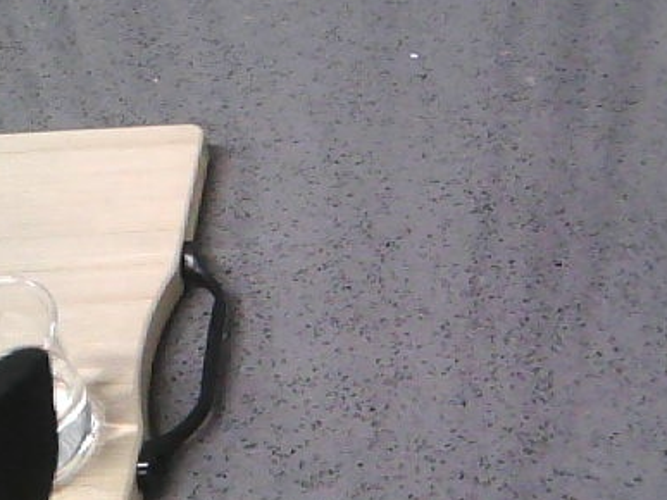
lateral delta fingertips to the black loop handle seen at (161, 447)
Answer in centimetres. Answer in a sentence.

That's 7.8 centimeters to the left.

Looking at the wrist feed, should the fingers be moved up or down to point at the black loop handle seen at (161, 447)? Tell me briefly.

Down, toward the black loop handle seen at (161, 447).

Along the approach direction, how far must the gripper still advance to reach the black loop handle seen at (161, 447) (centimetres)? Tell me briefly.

14.8 centimeters more.

